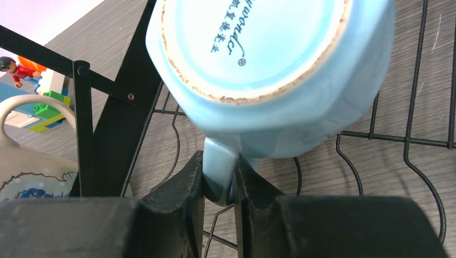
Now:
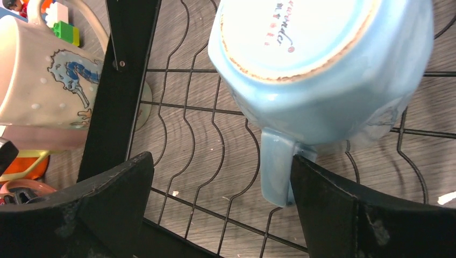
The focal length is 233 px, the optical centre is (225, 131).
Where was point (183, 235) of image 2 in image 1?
out of view
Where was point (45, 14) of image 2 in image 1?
[40, 77]
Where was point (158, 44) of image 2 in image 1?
[149, 141]
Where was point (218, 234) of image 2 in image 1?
out of view
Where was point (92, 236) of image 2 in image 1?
on the gripper
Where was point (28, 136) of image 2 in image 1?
out of view
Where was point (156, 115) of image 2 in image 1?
hidden
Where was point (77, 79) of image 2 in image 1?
hidden
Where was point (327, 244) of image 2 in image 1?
on the gripper
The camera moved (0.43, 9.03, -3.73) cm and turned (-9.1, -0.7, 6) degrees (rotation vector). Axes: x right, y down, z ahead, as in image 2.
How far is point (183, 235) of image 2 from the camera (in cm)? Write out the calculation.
Match in image 1: out of view, so can't triangulate
Depth ~ 24.3 cm
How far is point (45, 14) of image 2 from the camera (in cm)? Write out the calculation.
Match in image 1: (40, 77)
Lens distortion: small
Without the rotation = (40, 77) rotated by (9.1, 0.7, -6) degrees = (30, 58)
Shift in y = 58 - 14 = 44 px
Pixels from centre = 58 - 131 = -73 px
Depth = (focal length * move down - pixels from centre * move ahead) / shift = (233 * 9.03 - (-73) * (-3.73)) / 44 = (2103.99 - 272.29) / 44 = 1831.7 / 44 = 41.6 cm
